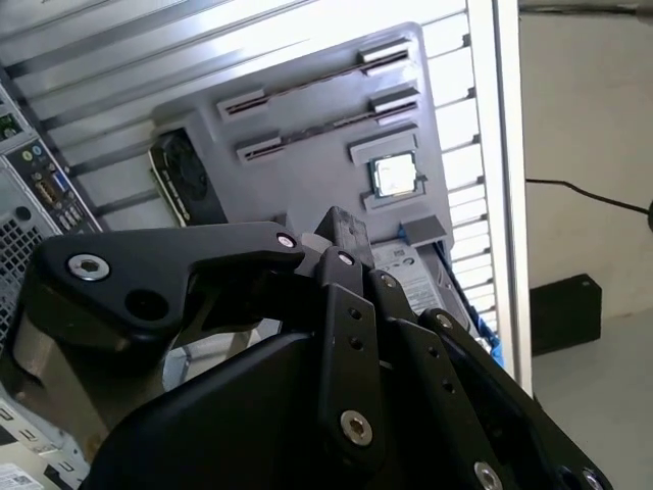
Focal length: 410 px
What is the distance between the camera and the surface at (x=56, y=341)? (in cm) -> Around 6.4 cm
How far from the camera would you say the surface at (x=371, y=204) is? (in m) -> Around 0.351 m
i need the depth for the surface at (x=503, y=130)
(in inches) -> Around 13.4 in
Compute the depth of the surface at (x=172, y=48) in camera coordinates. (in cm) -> Around 29.3 cm
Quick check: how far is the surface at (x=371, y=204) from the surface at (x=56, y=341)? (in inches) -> Around 11.9 in
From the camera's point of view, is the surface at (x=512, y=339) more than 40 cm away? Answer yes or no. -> Yes
